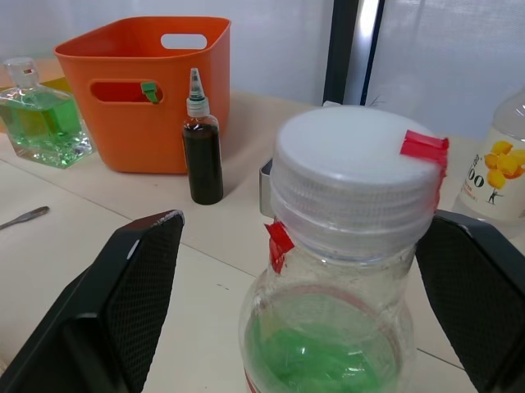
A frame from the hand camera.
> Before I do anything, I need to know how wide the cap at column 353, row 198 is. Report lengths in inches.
1.3in
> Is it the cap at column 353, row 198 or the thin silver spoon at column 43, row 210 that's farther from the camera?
the thin silver spoon
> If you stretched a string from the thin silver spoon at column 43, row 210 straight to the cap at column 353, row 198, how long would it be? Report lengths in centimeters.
39.2cm
